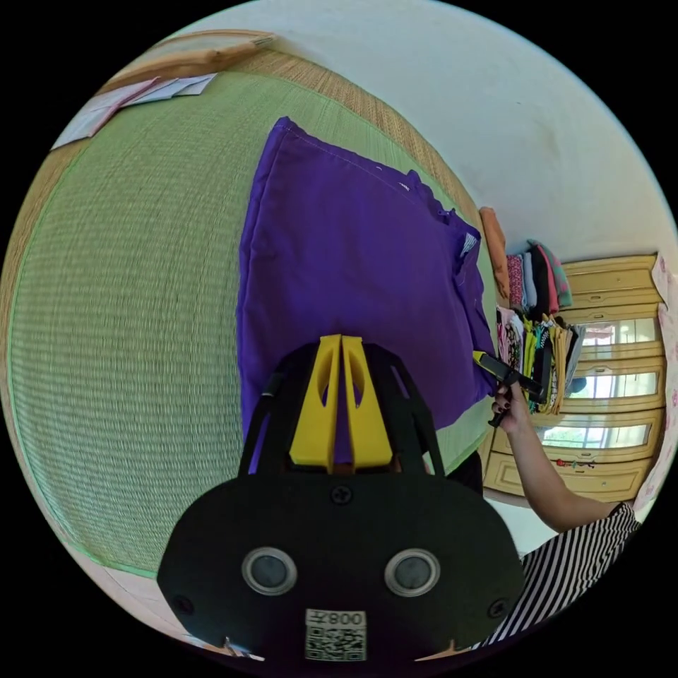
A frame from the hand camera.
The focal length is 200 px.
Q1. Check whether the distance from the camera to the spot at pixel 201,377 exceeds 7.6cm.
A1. Yes.

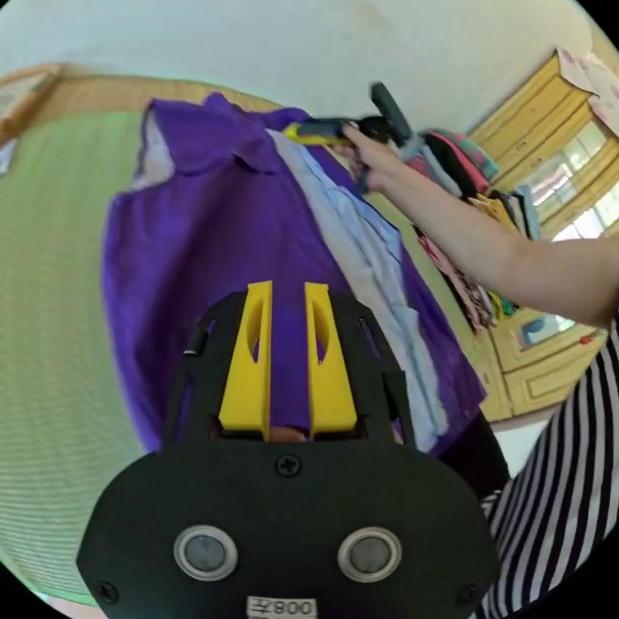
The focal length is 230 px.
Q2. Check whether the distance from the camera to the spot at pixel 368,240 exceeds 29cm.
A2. Yes.

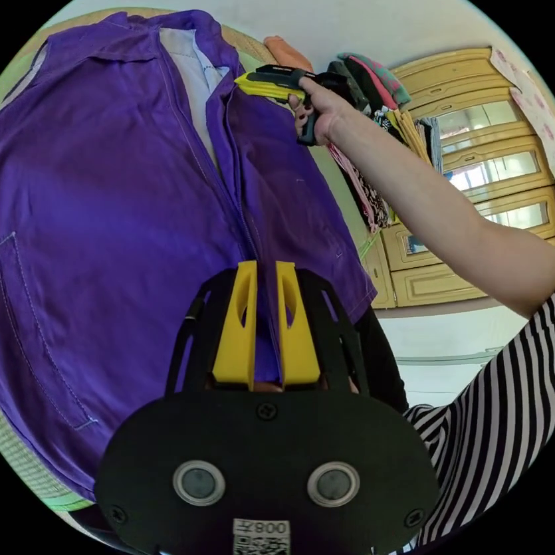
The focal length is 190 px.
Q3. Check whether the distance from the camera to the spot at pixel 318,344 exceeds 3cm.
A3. Yes.

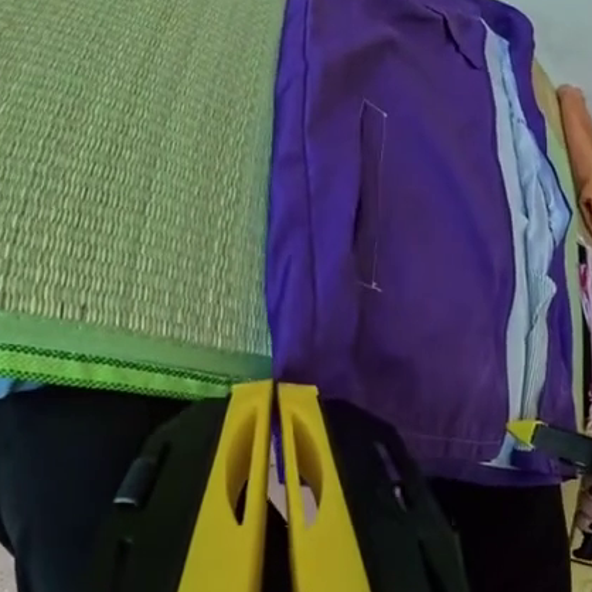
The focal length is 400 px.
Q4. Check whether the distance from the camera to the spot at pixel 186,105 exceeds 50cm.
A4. No.

